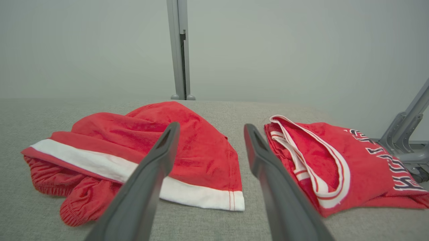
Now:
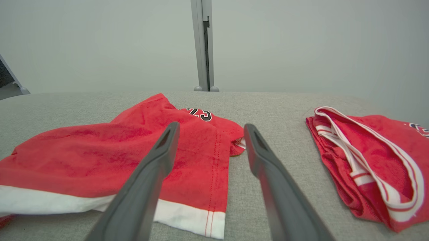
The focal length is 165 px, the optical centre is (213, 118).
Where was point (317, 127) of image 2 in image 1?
[271, 132]
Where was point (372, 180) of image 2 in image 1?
[308, 175]
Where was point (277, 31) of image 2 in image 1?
[247, 46]
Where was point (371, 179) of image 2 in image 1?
[308, 175]
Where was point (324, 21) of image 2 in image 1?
[288, 39]
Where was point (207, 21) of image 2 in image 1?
[183, 34]
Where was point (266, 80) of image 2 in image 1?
[239, 90]
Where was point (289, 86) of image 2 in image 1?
[259, 96]
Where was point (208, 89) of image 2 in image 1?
[185, 98]
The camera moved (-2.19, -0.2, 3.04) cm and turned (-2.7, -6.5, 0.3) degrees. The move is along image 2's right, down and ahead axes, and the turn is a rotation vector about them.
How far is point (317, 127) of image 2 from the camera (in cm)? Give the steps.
Same point in image 1: (271, 132)
Lens distortion: small
Without the rotation = (271, 132) rotated by (2.7, 6.5, -0.3) degrees = (293, 124)
Parallax in x = 293 - 317 = -24 px
Pixels from centre = 293 - 213 = 80 px
Depth = (focal length * move right - pixels from centre * move ahead) / parallax = (165 * (-2.19) - 80 * 3.04) / (-24) = (-361.35 - 243.2) / (-24) = -604.55 / (-24) = 25.2 cm
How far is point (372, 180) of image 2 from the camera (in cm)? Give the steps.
Same point in image 1: (308, 175)
Lens distortion: too large to triangulate
Depth: about 17.1 cm
